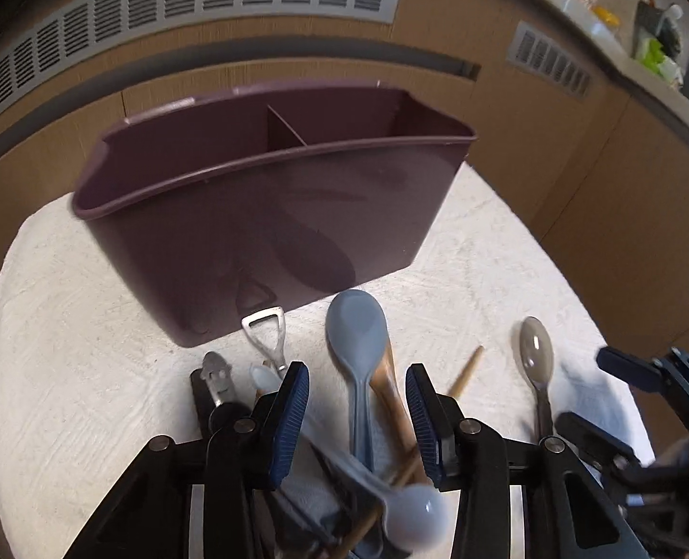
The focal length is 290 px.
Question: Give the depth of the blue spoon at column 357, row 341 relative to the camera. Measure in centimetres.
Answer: 15.1 cm.

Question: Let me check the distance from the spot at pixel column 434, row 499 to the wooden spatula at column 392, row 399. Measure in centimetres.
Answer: 5.9 cm.

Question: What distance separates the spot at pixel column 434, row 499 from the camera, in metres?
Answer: 0.106 m.

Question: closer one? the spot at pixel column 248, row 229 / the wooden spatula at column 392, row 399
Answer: The spot at pixel column 248, row 229.

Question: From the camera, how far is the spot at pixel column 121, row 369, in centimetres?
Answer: 13.2 cm.

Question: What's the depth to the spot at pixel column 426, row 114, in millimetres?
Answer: 153 mm.

